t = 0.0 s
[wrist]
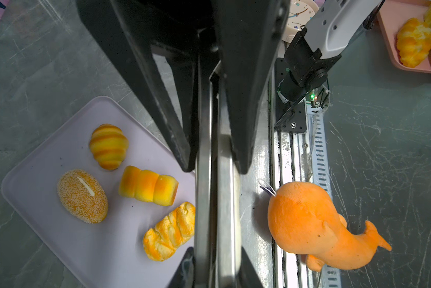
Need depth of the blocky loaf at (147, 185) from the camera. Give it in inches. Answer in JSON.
{"estimate_in": 11.7}
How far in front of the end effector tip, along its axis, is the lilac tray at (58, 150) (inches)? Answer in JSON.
{"estimate_in": 11.0}
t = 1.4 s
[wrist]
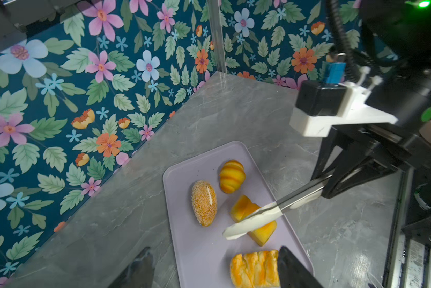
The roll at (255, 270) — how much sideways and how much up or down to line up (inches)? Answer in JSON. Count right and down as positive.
{"right_in": 3.0, "down_in": 9.3}
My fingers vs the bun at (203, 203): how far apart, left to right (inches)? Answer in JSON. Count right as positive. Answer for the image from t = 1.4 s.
{"right_in": -1.0}
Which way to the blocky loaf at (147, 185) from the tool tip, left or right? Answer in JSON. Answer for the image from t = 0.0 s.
{"estimate": "left"}
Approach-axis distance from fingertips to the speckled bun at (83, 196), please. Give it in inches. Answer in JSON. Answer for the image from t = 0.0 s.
{"estimate_in": 7.4}
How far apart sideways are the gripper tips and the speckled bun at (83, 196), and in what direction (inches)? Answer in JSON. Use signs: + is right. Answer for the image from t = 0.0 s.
{"right_in": -9.1}
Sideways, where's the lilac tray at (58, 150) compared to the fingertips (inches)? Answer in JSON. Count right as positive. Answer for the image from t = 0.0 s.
{"right_in": -13.1}
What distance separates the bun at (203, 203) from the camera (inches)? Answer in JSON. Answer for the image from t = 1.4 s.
{"estimate_in": 16.3}
